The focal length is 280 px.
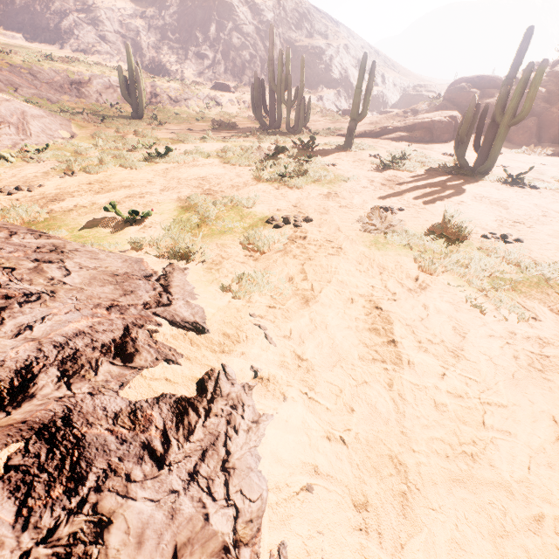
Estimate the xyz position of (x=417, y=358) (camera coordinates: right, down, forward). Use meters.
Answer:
(1.24, 0.71, 2.50)

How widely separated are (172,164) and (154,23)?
2078 inches

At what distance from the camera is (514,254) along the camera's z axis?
4.26m

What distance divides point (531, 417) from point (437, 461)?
3.21ft

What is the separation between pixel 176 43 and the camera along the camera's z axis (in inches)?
1693

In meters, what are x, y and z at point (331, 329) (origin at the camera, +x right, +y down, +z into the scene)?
(0.50, 0.49, 2.71)

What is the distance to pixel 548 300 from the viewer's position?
3.40 meters

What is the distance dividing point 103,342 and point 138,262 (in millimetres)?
1526

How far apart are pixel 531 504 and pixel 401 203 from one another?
5.98 meters

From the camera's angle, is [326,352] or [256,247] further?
[256,247]

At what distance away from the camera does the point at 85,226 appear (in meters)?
4.81

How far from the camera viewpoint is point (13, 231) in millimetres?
2227

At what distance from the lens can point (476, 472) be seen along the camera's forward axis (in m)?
1.76

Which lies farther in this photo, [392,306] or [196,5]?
[196,5]

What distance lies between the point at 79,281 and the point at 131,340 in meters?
0.65

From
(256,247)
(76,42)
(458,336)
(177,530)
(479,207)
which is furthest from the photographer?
(76,42)

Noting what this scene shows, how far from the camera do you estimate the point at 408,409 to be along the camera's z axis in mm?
2084

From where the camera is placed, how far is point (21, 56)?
23.5m

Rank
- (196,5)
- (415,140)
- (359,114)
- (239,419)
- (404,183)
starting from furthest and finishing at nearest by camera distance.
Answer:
(196,5) → (415,140) → (359,114) → (404,183) → (239,419)

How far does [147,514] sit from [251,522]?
1.55ft

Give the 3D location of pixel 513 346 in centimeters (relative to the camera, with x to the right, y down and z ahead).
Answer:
(231, 66, 276)

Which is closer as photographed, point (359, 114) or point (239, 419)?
point (239, 419)

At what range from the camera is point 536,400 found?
223cm
